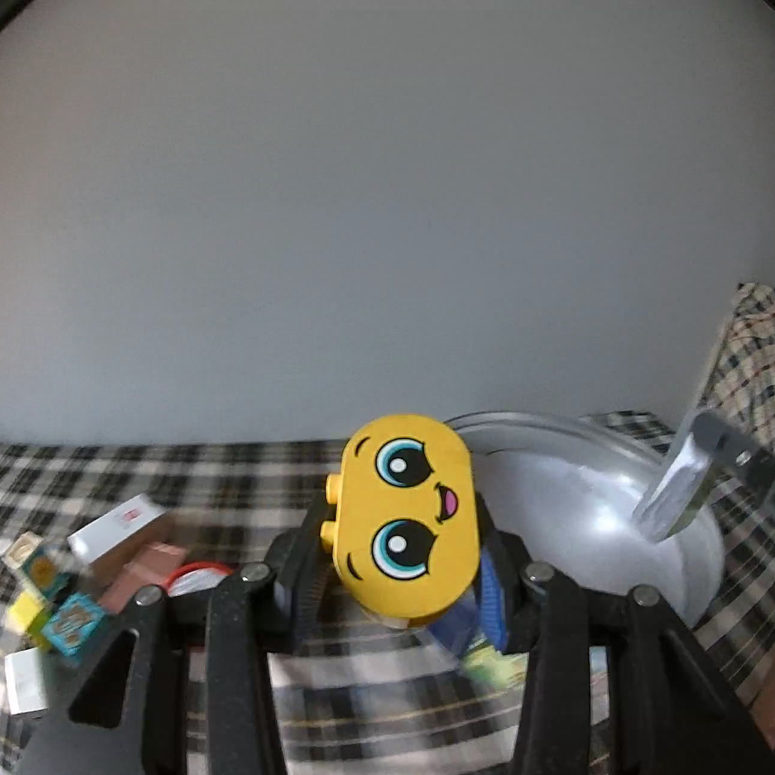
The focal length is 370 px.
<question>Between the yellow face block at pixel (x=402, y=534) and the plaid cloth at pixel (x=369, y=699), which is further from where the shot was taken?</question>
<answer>the plaid cloth</answer>
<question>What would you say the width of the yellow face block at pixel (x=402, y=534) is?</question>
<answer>4.3 cm</answer>
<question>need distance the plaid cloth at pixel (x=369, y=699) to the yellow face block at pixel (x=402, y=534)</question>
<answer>14.2 cm</answer>
